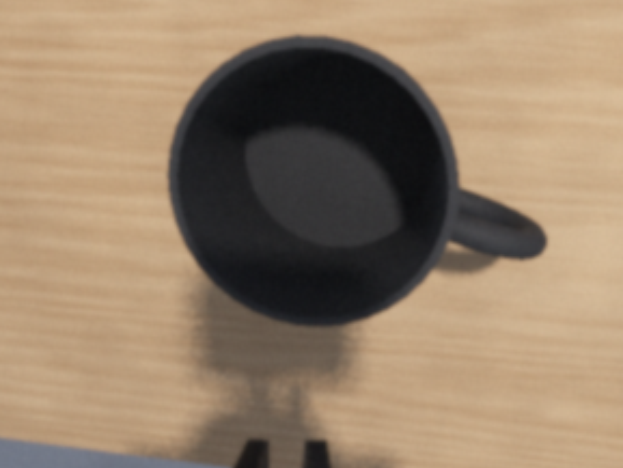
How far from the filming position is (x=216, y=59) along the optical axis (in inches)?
9.04

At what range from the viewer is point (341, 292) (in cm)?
18.9

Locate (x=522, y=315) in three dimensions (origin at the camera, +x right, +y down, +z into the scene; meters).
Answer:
(0.095, 0.037, 0.239)

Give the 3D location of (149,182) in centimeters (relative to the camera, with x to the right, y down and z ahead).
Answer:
(-7.3, -2.3, 25.0)

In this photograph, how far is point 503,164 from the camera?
0.729 feet

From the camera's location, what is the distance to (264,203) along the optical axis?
0.240 m

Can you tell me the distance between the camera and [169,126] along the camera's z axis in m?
0.241

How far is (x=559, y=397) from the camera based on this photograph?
247 mm

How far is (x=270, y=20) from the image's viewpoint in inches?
8.73

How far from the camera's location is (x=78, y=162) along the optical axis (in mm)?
253

